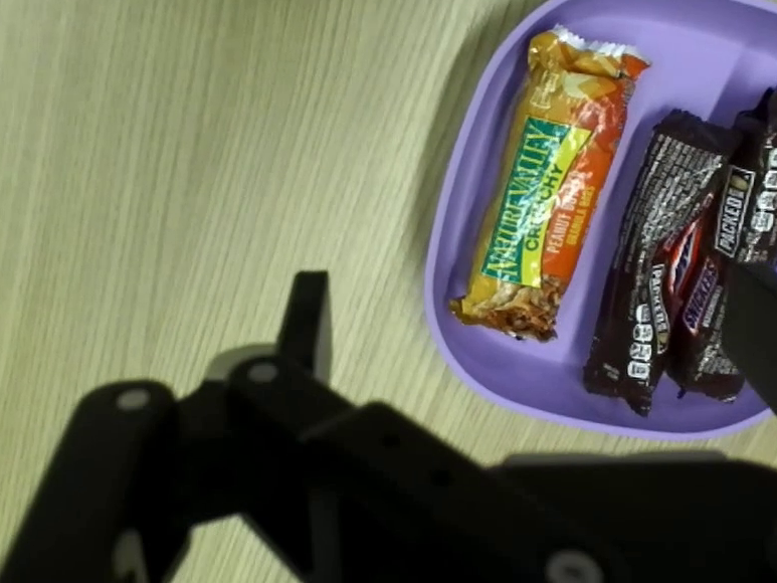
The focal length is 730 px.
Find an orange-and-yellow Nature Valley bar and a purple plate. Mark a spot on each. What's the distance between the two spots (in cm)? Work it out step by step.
Orange-and-yellow Nature Valley bar: at (545, 191), depth ≈ 28.5 cm
Purple plate: at (686, 64), depth ≈ 30.3 cm
Difference in the image plane ≈ 8.1 cm
Depth difference = 30.3 − 28.5 = 1.8 cm
Distance = √(difference in the image plane² + depth difference²) = √(8.1² + 1.8²) = 8.3 cm
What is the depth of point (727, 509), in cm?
8.5
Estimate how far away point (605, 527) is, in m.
0.083
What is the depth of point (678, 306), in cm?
31.6
